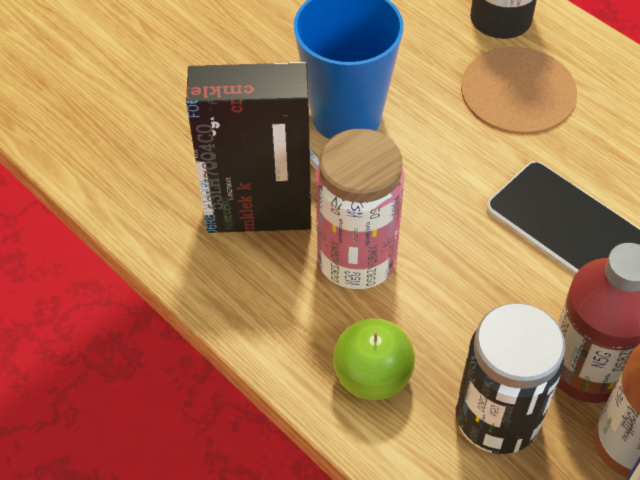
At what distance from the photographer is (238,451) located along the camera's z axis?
1.484m

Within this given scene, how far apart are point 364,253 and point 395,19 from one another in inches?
8.19

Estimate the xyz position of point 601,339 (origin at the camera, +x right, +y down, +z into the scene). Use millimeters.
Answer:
(191, 67, 719)

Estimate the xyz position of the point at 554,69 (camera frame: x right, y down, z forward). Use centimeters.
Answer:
(21.6, -15.7, 98.0)

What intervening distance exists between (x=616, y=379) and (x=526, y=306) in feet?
0.364

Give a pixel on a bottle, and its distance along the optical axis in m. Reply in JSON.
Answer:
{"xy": [600, 324], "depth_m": 0.711}

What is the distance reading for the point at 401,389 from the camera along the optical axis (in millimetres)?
775

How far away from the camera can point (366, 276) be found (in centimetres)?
82.8

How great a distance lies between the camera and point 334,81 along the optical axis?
2.822 feet

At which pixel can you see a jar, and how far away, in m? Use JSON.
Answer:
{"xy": [359, 208], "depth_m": 0.757}

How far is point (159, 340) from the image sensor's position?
158.6cm

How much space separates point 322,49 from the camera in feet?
3.034

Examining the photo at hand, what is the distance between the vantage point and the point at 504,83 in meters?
0.971

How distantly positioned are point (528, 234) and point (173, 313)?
0.295 m

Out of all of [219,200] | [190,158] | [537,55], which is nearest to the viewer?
[219,200]

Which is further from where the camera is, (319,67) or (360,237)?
(319,67)

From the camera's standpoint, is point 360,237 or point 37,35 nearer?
point 360,237

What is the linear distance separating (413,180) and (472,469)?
0.265 metres

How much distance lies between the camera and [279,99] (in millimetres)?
751
